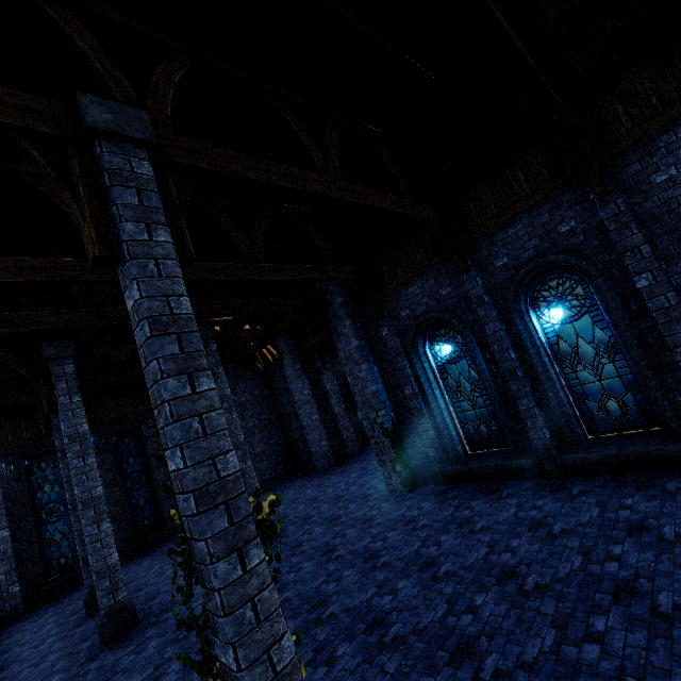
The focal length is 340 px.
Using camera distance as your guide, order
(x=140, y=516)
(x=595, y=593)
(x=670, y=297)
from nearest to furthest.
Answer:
(x=595, y=593), (x=670, y=297), (x=140, y=516)

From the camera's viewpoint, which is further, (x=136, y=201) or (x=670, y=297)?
(x=670, y=297)

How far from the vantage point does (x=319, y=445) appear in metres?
18.6

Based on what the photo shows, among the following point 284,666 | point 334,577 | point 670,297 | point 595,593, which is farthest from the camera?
point 334,577

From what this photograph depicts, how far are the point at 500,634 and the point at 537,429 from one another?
4.84 metres

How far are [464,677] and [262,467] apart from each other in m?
17.1

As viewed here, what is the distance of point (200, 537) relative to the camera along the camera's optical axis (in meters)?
2.80

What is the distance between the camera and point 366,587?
6.24 m

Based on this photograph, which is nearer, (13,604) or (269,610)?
(269,610)

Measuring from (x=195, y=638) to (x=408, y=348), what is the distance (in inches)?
324

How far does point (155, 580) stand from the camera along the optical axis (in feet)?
35.3

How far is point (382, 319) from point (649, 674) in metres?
8.57

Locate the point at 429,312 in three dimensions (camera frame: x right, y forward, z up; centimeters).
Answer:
(251, 961, 80)

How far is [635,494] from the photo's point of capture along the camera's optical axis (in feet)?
20.1

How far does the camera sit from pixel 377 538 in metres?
8.07

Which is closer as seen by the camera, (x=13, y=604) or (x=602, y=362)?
(x=602, y=362)

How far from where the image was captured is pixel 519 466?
8055 mm

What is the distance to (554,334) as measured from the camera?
7.86 metres

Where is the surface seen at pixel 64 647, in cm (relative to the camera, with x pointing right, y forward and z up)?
(-674, 831, -749)

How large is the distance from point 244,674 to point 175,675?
4814 millimetres

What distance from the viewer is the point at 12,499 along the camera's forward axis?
13.1 m

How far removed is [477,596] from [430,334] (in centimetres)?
649

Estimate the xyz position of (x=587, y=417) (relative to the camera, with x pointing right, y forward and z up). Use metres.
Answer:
(5.54, 7.62, -1.73)
